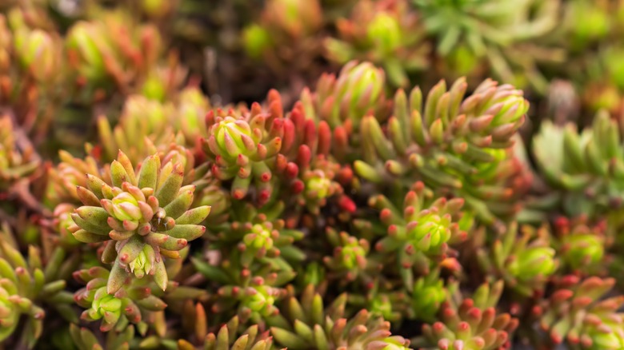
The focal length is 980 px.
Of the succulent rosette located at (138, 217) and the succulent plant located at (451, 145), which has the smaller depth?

succulent rosette

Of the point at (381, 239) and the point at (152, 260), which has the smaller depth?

point at (152, 260)

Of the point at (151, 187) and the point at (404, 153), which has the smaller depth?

point at (151, 187)

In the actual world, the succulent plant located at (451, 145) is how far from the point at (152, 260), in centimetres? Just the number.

7.0

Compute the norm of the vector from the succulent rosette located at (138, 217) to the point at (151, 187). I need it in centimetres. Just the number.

0.9

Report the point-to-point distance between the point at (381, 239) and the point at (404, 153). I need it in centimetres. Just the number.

1.9

